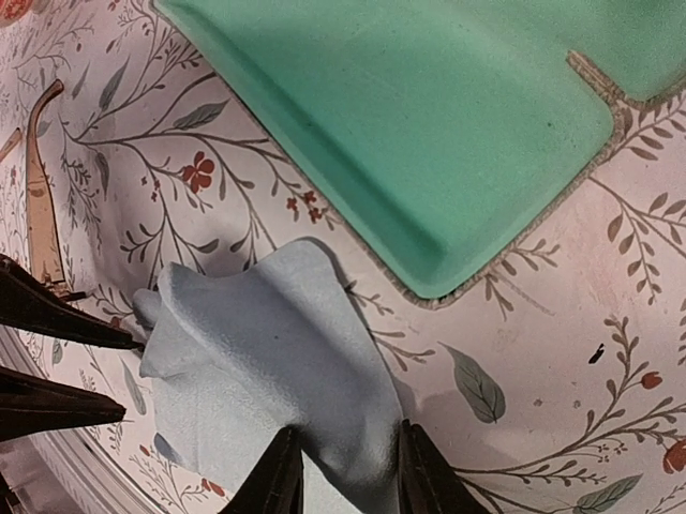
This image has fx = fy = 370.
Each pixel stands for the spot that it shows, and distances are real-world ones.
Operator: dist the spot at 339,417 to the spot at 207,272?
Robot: 0.068 meters
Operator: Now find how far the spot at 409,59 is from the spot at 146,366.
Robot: 0.139 meters
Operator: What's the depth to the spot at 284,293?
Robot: 0.110 meters
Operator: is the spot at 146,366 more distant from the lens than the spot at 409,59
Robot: yes
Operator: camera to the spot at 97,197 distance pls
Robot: 0.153 meters
